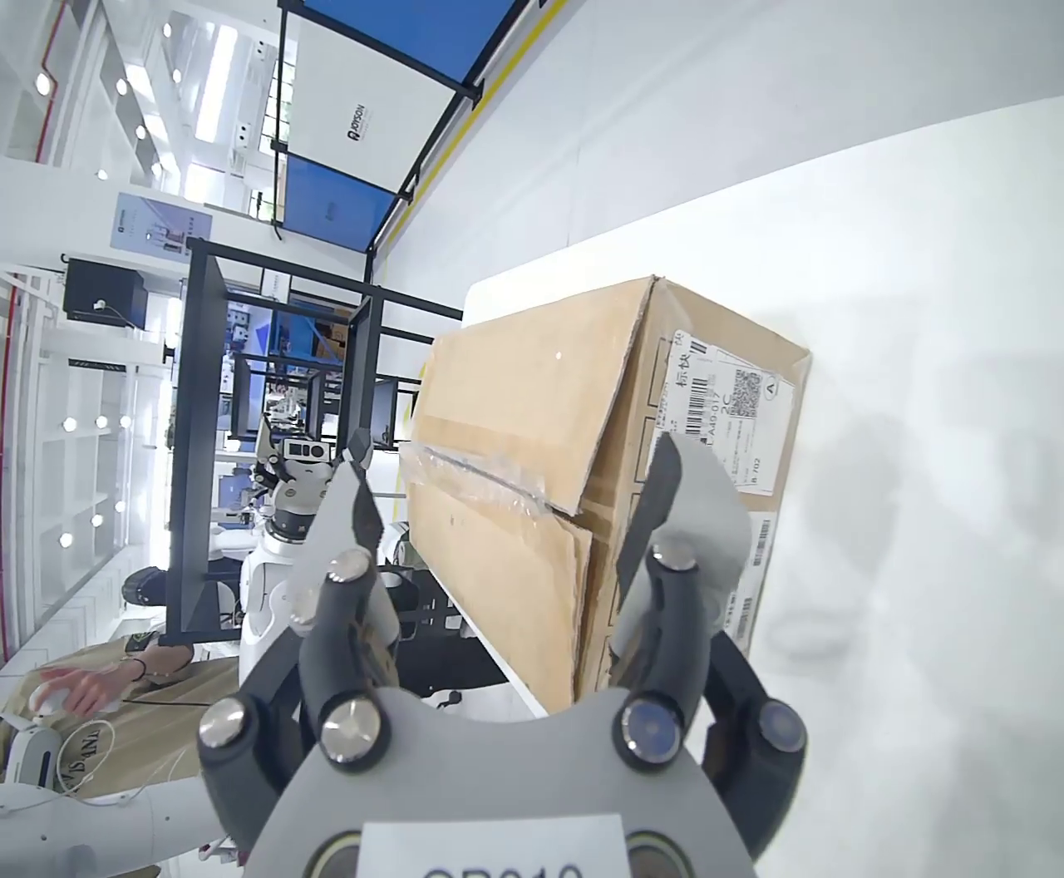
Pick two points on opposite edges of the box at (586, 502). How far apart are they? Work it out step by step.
True span ≈ 23.6 cm
Edges: (543, 705), (635, 280)
Span in the image = √((635 − 543)² + (705 − 280)²) = 435 px
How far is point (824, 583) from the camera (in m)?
0.251
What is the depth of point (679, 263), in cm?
37.4
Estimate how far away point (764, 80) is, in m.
0.914
